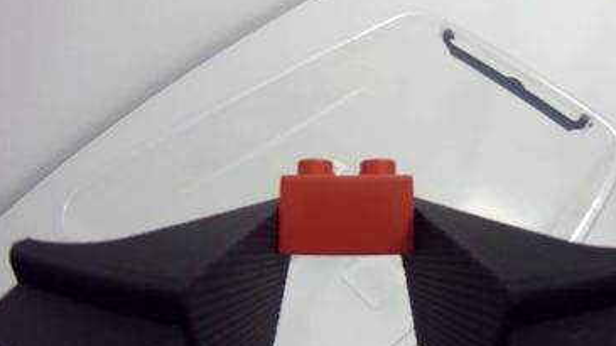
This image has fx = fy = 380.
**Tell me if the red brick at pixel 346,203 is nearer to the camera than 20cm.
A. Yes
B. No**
A.

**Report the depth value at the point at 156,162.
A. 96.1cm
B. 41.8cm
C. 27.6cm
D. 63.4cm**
B.

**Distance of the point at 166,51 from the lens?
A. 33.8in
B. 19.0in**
B.

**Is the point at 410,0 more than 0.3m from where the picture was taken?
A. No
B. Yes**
B.

